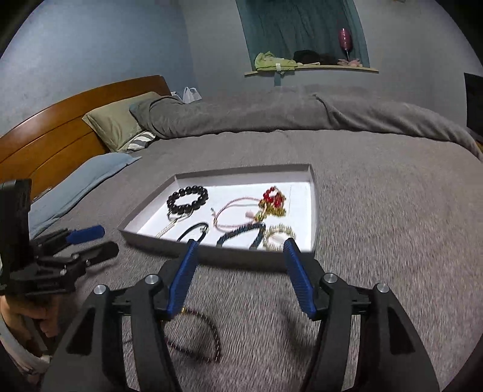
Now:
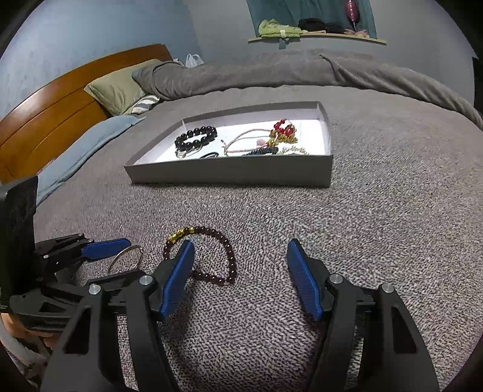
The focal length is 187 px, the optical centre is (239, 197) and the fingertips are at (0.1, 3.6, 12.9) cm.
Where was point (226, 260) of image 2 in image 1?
[213, 342]
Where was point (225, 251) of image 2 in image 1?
[212, 334]
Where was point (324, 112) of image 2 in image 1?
[314, 178]
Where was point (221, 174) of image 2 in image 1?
[210, 257]
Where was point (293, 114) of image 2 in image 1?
[284, 176]
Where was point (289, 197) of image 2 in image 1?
[271, 286]
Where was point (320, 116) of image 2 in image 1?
[310, 180]
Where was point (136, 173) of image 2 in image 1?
[130, 238]
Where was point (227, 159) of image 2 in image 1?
[215, 248]
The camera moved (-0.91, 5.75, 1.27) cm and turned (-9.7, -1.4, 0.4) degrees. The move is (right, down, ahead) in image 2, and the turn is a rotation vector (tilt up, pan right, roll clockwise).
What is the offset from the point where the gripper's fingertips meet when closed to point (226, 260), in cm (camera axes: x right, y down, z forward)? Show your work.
Same point in image 1: (213, 342)
Lens distortion: too large to triangulate
Depth ≈ 13.2 cm
Right of the camera ≈ -0.9 cm
Down from the camera ≈ 4.6 cm
From the fingertips = (right, down, depth) - fingertips = (-0.9, 4.6, 13.2) - (0.1, 3.6, 12.9) = (-1.0, 1.0, 0.3) cm
If I closed now, would that point be between the fingertips? maybe
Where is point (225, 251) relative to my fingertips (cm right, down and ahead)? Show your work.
Same point in image 1: (212, 334)
Lens distortion: too large to triangulate
Depth ≈ 13.9 cm
Right of the camera = (x - centre x) × depth / focal length = (225 - 239) × 13.9 / 187 = -1.0 cm
Down from the camera = (y - centre y) × depth / focal length = (251 - 197) × 13.9 / 187 = 4.0 cm
From the fingertips = (right, down, depth) - fingertips = (-1.0, 4.0, 13.9) - (0.1, 3.6, 12.9) = (-1.1, 0.4, 1.0) cm
If I closed now, would that point be between the fingertips? maybe
